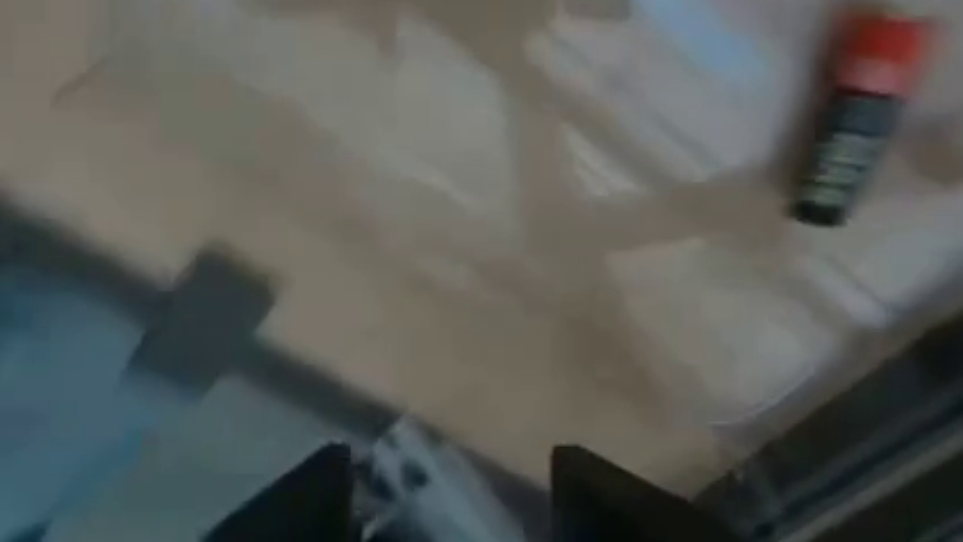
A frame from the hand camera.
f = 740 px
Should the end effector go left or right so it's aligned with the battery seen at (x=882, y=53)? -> Right.
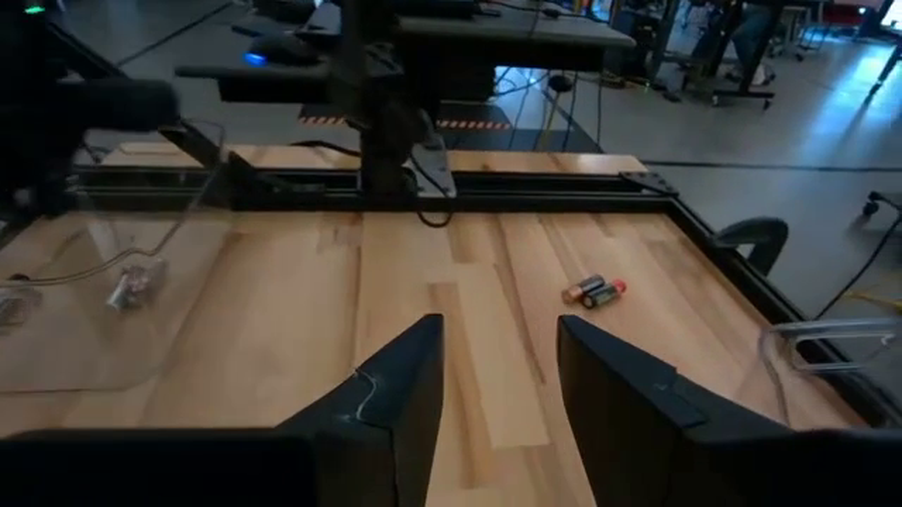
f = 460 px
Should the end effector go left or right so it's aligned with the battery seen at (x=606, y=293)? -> Right.
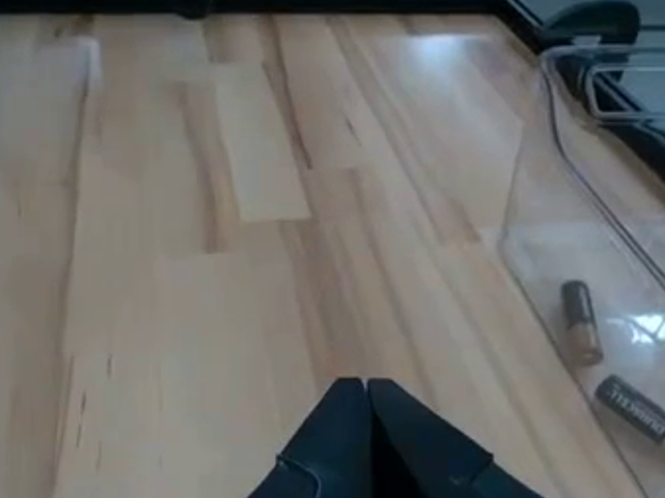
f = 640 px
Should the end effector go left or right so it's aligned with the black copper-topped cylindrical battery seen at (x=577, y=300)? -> Right.
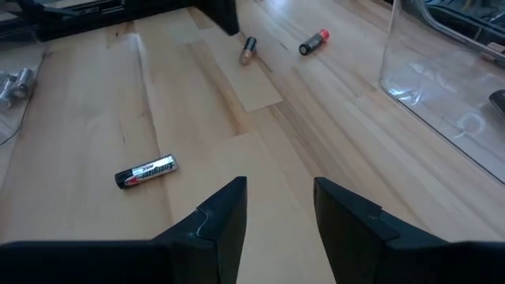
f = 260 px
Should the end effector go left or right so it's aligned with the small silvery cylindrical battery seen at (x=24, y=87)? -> Left.
